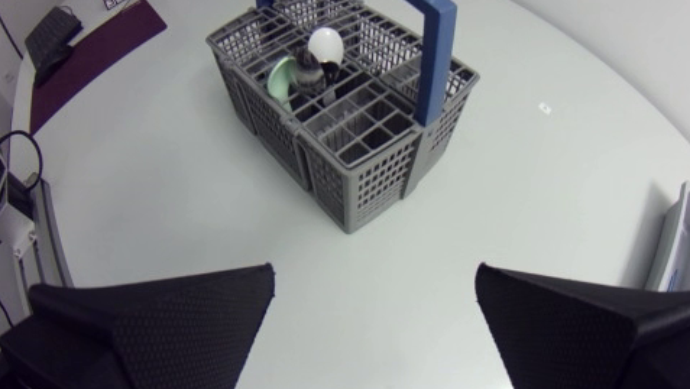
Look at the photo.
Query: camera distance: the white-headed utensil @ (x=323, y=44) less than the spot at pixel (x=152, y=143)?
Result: Yes.
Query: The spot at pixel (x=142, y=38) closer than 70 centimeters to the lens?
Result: Yes.
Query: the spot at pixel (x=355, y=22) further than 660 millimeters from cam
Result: No.
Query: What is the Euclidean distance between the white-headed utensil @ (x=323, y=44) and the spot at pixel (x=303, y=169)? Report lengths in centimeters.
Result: About 11.0 centimeters.
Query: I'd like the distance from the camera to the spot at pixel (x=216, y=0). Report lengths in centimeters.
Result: About 53.3 centimeters.
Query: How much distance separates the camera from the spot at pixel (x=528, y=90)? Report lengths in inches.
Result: About 15.9 inches.
